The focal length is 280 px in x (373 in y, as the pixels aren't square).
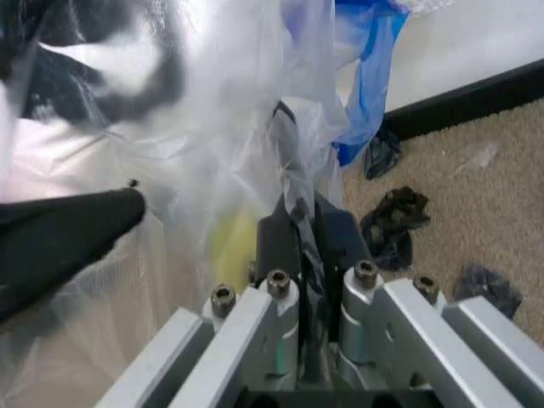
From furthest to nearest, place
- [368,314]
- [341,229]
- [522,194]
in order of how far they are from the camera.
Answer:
[522,194] → [341,229] → [368,314]

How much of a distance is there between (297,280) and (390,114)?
1.359ft

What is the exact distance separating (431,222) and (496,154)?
4.74 inches

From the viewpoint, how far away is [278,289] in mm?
84

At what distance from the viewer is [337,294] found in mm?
95

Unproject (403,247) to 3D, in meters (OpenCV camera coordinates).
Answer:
(0.187, 0.044, 0.385)

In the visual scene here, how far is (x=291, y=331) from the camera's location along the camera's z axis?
8.5 centimetres

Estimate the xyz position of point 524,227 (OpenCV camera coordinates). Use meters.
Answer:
(0.315, 0.020, 0.338)

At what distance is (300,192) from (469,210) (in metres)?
0.359

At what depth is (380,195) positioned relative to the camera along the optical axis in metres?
0.438

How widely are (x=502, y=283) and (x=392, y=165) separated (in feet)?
0.619

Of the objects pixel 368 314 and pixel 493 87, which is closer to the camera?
pixel 368 314

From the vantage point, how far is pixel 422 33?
0.361 m

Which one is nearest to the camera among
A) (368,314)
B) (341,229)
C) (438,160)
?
(368,314)

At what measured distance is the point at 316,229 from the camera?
0.114 meters

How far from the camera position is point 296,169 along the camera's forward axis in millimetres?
129

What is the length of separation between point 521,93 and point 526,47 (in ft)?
0.172

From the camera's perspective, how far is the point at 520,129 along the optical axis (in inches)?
15.40

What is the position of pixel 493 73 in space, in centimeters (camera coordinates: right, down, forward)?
(31.5, -14.0, 38.5)

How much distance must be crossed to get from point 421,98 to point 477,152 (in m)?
0.099

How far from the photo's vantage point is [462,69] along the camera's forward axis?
1.266ft

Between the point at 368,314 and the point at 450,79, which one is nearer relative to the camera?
the point at 368,314
